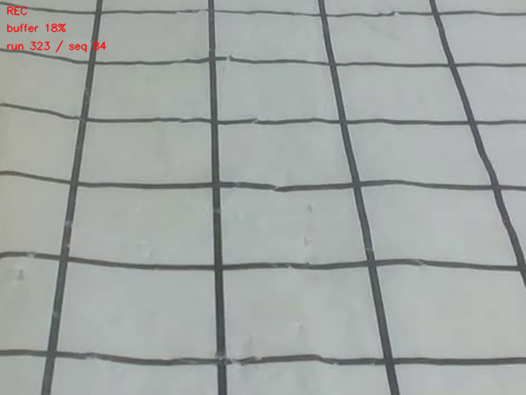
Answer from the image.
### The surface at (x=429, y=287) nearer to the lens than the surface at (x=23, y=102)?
Yes

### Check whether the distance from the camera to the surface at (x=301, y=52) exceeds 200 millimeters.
Yes

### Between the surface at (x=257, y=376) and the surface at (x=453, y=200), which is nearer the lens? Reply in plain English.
Between the surface at (x=257, y=376) and the surface at (x=453, y=200), the nearer to the camera turns out to be the surface at (x=257, y=376).

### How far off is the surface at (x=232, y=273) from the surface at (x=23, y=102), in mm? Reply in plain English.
In the real scene, the surface at (x=23, y=102) and the surface at (x=232, y=273) are separated by 121 millimeters, point to point.

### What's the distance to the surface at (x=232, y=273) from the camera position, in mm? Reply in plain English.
Measured from the camera, the surface at (x=232, y=273) is 310 millimeters away.

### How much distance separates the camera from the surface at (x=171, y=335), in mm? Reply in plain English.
The depth of the surface at (x=171, y=335) is 289 millimeters.

